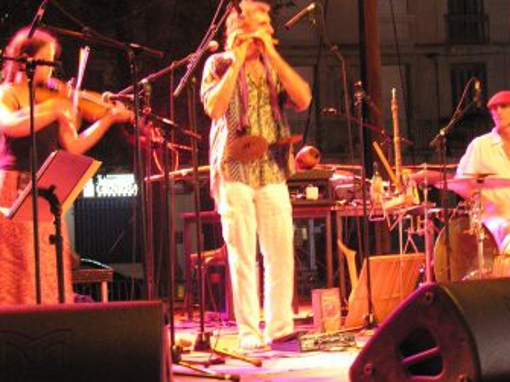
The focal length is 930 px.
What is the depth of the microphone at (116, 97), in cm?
541.0
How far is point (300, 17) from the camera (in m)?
6.420
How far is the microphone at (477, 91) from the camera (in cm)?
738.7
